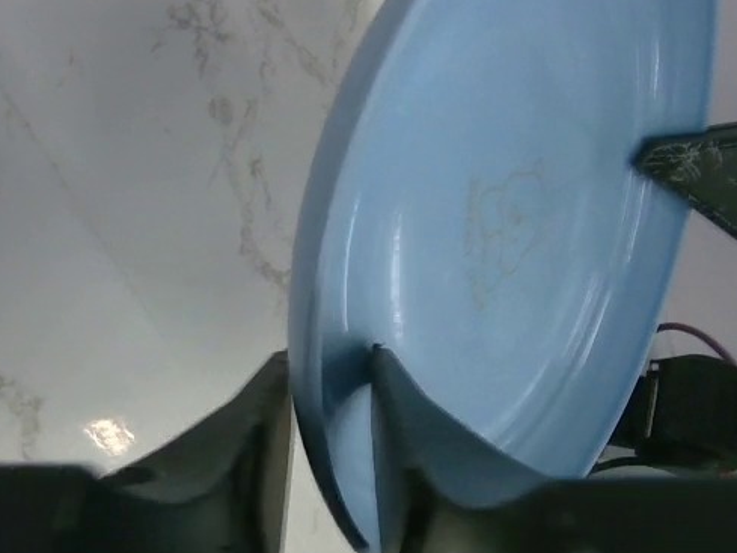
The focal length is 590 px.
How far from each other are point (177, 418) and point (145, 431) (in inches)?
0.59

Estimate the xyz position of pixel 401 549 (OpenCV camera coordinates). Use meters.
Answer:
(0.005, 0.038, 0.081)

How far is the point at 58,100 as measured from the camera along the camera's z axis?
8.23 inches

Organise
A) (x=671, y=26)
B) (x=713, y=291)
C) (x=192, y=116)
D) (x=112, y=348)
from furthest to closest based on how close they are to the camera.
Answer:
(x=713, y=291), (x=192, y=116), (x=112, y=348), (x=671, y=26)

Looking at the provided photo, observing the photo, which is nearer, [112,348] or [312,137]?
[112,348]

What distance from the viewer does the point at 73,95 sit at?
0.699 feet

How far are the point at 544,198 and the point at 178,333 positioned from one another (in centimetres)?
15.5

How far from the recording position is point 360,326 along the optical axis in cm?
13.5

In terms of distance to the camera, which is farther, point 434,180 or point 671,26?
point 671,26

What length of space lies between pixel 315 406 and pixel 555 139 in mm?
126

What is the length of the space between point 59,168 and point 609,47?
7.59 inches

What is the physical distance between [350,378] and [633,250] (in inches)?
6.18

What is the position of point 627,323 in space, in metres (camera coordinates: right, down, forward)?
(0.102, 0.019, 0.238)

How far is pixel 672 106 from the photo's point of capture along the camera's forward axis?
22.4 centimetres

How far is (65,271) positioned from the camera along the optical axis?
21.0cm

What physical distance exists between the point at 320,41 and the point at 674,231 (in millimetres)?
195

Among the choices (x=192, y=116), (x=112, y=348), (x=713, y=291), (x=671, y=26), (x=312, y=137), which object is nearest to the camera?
(x=671, y=26)

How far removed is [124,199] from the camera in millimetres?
228

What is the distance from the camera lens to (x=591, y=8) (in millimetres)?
176

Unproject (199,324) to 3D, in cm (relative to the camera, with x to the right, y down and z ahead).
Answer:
(-7.4, 2.1, 25.5)

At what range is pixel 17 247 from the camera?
0.650ft

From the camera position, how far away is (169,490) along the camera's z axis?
0.06 meters

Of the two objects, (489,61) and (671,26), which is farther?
(671,26)
